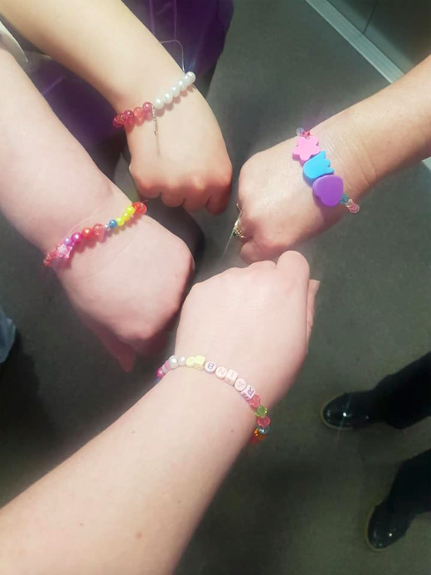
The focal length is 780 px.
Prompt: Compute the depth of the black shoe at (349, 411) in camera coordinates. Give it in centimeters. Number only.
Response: 169

